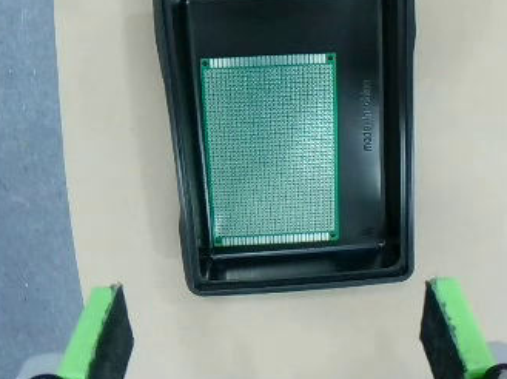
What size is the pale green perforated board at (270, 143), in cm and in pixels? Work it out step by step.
True span ≈ 11.6 cm
Opposite edges: (268, 57), (274, 241)
Apparent span = √((274 − 268)² + (241 − 57)²) = 184 px
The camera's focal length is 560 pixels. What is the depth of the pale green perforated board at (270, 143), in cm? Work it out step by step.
Distance = focal length × true span ÷ apparent span = 560 × 11.6 ÷ 184 = 35.3 cm
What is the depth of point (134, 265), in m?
0.348
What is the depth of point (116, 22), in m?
0.313
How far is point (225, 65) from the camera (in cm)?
31.7
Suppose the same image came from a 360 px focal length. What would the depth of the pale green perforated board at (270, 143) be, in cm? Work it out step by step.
Distance = focal length × true span ÷ apparent span = 360 × 11.6 ÷ 184 = 22.7 cm
